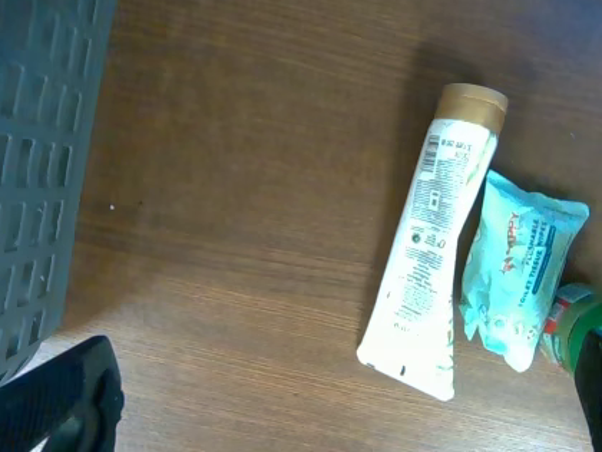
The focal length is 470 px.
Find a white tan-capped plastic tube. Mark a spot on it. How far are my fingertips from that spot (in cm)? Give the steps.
Where the fingertips would meet: at (346, 359), depth: about 9.5 cm
White tan-capped plastic tube: at (404, 349), depth: about 32.6 cm
Ahead = object depth - fingertip depth = 32.6 - 9.5 = 23.1 cm
Right of the fingertips: about 3.9 cm
Down from the fingertips: about 7.4 cm
Total distance = sqrt(ahead^2 + right^2 + down^2) = sqrt(23.1^2 + 3.9^2 + 7.4^2) = 24.6 cm
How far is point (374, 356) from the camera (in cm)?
33.9
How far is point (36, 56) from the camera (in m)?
0.253
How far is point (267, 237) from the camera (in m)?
0.354
